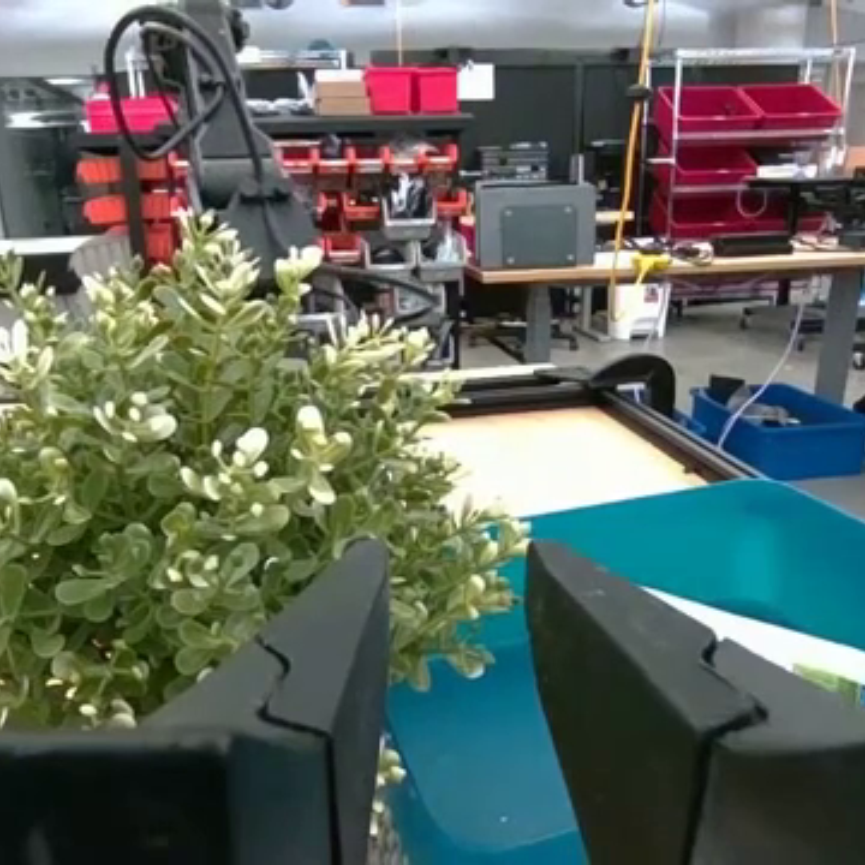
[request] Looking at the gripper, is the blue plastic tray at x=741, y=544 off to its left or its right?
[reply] It's right for the blue plastic tray at x=741, y=544.
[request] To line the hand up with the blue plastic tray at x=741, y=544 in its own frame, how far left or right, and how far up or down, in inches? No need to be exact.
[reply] It's 7 in right and 6 in down.
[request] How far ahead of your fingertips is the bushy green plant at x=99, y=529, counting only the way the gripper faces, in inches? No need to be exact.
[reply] Something like 2 in.
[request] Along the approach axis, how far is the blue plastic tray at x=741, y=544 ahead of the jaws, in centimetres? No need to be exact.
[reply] 28 cm or so.
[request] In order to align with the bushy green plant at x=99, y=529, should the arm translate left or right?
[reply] Easy: left.
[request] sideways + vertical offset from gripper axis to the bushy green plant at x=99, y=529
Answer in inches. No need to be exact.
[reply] You'd move 3 in left and 1 in down.
